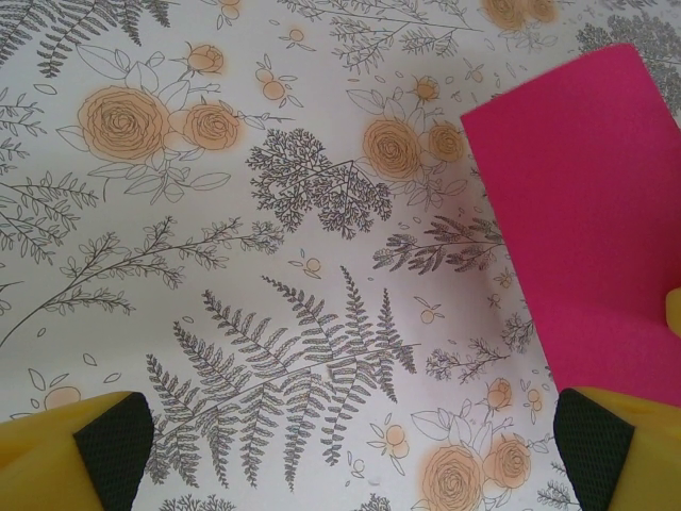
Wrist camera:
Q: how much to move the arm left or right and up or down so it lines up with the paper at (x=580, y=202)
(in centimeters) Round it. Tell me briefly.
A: Roughly 10 centimeters right and 1 centimeter up.
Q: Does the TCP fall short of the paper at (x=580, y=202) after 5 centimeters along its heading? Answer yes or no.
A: Yes
